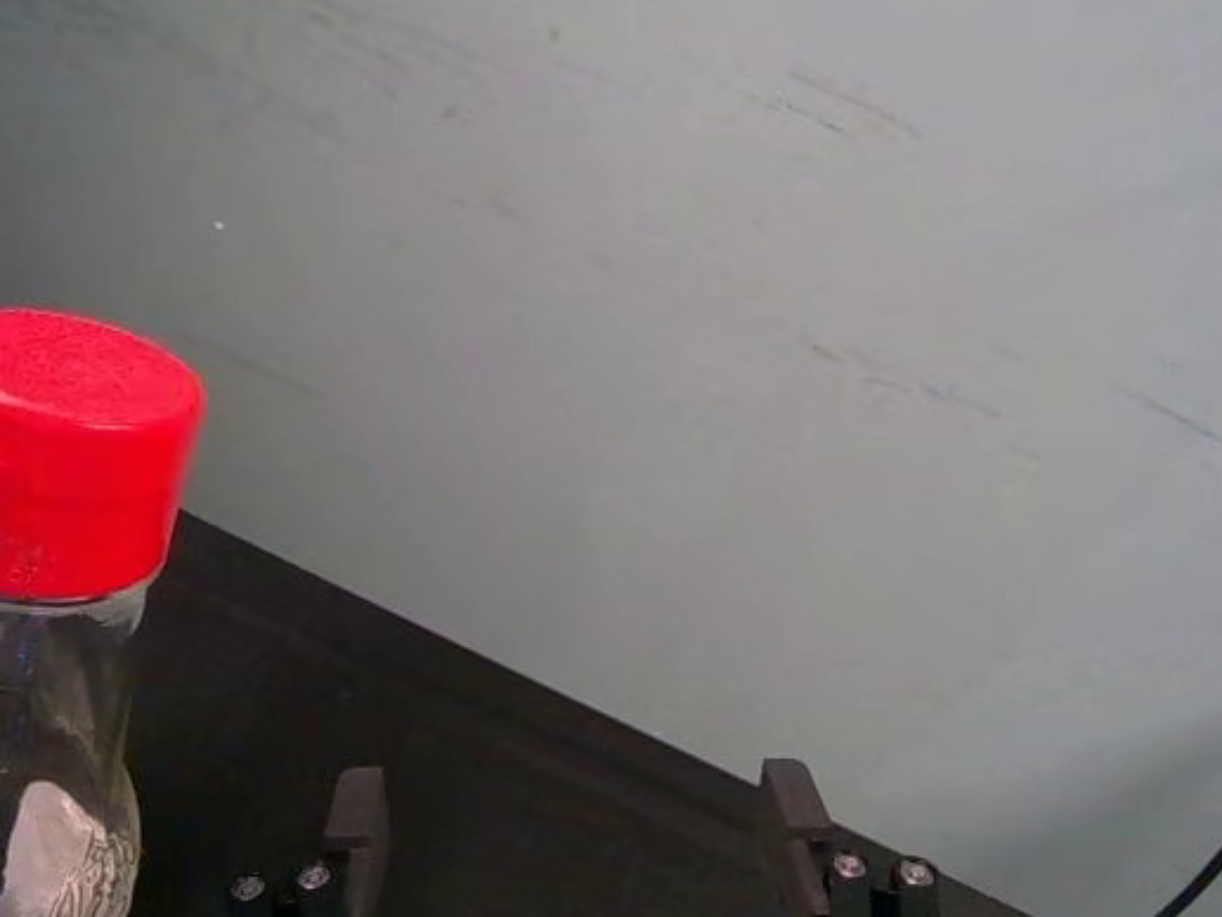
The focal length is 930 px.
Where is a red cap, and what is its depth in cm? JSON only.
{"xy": [50, 424], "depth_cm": 9.2}
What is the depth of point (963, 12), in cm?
55.3
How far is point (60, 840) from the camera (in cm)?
12.8
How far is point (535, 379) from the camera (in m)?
0.674
